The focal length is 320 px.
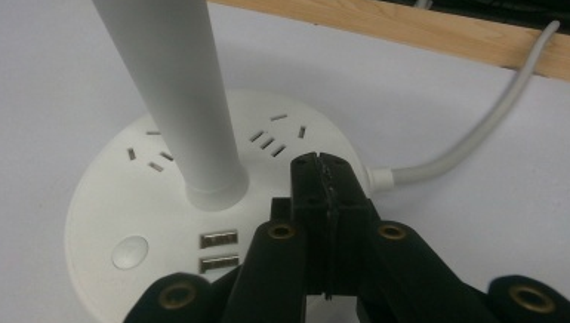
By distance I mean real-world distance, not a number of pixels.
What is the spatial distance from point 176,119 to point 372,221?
5.6cm

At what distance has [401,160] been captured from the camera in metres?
0.166

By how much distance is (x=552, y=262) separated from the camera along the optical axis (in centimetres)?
13.1

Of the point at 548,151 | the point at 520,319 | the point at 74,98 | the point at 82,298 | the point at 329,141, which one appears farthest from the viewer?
the point at 74,98

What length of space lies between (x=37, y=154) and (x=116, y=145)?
7.3 centimetres

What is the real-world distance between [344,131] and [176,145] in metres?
0.107

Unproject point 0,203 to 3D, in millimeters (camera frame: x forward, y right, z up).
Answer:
(156, -139, -21)

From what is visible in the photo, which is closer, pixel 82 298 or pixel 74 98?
pixel 82 298

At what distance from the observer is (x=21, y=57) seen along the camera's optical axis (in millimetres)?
232

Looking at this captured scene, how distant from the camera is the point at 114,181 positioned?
12.7 centimetres

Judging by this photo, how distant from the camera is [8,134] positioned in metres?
0.185

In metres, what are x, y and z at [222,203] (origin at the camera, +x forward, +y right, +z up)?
(0.114, -0.022, -0.015)

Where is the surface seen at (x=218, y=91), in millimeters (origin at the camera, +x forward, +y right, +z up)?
(87, -18, 19)

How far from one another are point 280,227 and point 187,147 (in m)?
0.043

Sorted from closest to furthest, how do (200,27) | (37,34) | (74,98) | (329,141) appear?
1. (200,27)
2. (329,141)
3. (74,98)
4. (37,34)

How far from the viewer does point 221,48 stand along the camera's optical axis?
23.2 centimetres

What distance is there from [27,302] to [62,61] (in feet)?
0.564

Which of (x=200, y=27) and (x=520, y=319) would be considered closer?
(x=520, y=319)

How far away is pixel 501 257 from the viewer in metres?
0.133

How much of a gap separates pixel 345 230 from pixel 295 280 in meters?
0.021

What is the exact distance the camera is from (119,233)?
113 mm

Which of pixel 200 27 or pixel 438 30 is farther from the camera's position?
pixel 438 30

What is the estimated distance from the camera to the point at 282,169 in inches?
4.98
